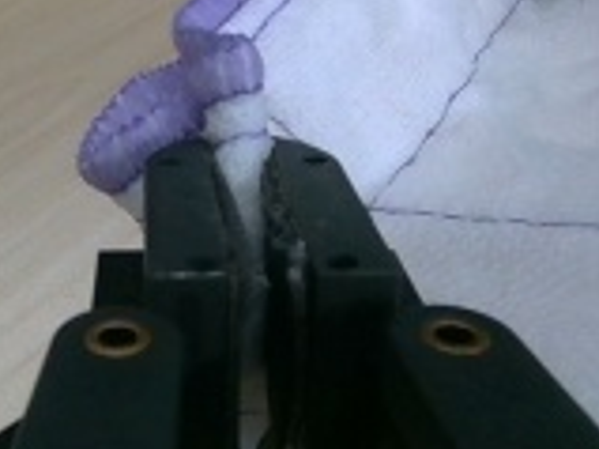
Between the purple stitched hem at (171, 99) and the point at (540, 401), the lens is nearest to the point at (540, 401).
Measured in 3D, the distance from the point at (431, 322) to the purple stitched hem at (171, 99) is 1.9 inches.
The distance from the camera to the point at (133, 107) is 4.3 inches.
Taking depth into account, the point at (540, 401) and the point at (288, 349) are 1.0 inches apart.
